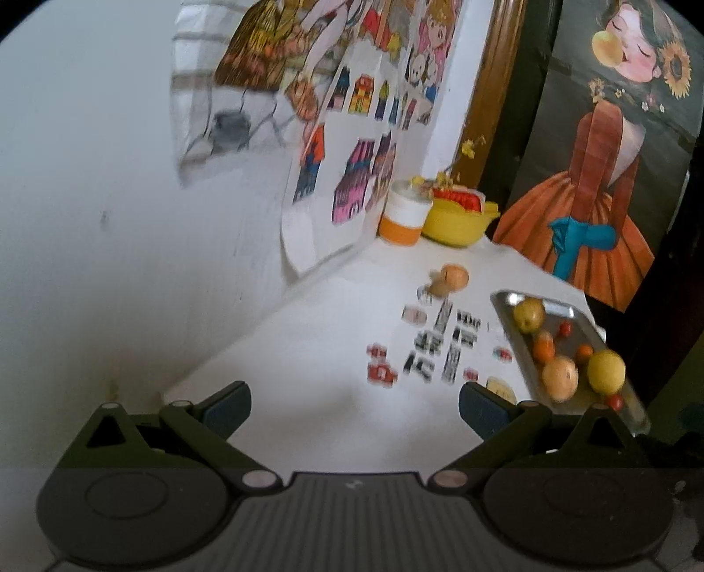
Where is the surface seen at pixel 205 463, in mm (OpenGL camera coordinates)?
(-35, -37, -64)

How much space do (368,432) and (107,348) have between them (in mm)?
207

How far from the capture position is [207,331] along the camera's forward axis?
0.261m

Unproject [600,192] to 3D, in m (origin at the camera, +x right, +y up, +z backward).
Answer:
(0.776, 0.356, -0.768)

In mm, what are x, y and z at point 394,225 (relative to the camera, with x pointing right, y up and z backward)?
(72, 142, -576)

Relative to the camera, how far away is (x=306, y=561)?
0.119ft

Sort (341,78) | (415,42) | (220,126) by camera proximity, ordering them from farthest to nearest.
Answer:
(415,42), (341,78), (220,126)

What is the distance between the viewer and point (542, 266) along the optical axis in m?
0.963

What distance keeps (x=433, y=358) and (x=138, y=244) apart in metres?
0.305

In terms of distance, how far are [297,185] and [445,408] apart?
258 millimetres

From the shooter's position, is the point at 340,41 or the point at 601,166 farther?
the point at 601,166

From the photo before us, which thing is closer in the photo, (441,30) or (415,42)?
(415,42)

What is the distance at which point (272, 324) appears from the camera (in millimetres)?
332

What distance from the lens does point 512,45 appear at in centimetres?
52.8

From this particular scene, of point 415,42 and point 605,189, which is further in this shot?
point 605,189

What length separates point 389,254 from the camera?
0.556 meters

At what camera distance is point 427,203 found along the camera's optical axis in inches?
21.85

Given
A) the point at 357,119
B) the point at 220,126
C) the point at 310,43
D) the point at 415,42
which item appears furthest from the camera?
the point at 415,42

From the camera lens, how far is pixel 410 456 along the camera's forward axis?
24.1 centimetres

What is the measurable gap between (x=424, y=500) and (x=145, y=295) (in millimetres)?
204

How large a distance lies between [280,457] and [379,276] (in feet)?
1.049

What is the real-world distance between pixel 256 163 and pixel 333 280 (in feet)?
0.732

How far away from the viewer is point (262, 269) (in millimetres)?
310
